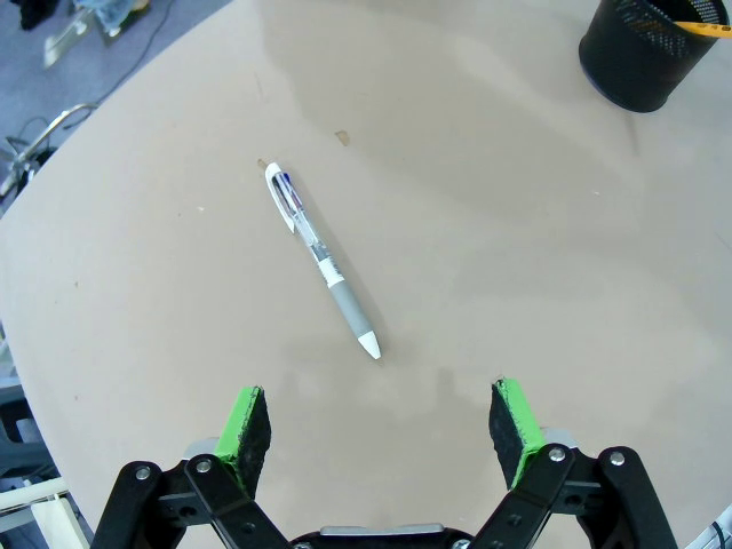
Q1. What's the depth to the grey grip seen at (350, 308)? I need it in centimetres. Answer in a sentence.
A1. It's about 24.4 centimetres away.

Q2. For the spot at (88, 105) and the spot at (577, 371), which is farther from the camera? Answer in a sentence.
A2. That's the spot at (88, 105).

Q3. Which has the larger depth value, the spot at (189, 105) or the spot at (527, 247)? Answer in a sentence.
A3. My answer is the spot at (189, 105).

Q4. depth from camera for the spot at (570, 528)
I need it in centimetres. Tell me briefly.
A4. Depth: 21.5 centimetres.

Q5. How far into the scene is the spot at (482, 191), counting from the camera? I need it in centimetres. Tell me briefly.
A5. Approximately 24.8 centimetres.

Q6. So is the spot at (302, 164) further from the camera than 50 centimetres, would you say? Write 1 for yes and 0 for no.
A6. 0

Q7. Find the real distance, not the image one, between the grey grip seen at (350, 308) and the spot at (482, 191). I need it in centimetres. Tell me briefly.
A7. Somewhere around 10.9 centimetres.

